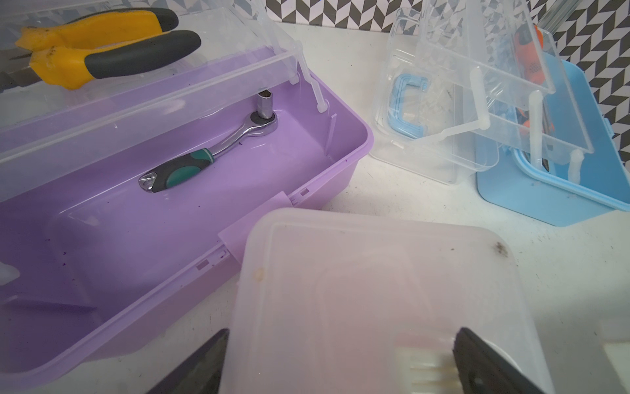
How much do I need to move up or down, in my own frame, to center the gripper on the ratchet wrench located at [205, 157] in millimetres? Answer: 25 millimeters up
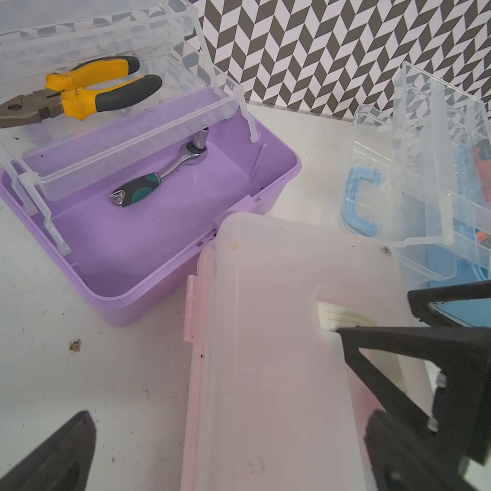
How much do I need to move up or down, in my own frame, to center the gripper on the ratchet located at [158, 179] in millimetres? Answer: 11 millimeters up
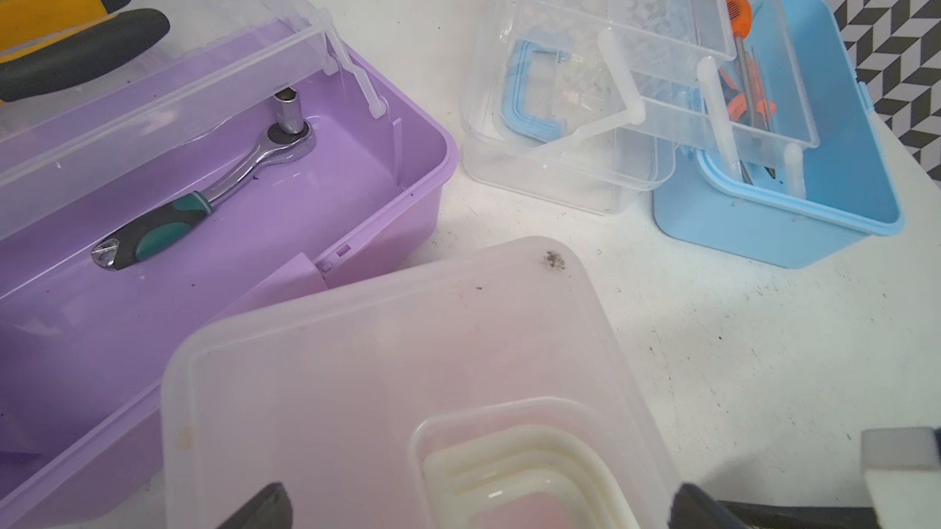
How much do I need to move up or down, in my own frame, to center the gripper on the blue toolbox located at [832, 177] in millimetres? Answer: 4 millimeters up
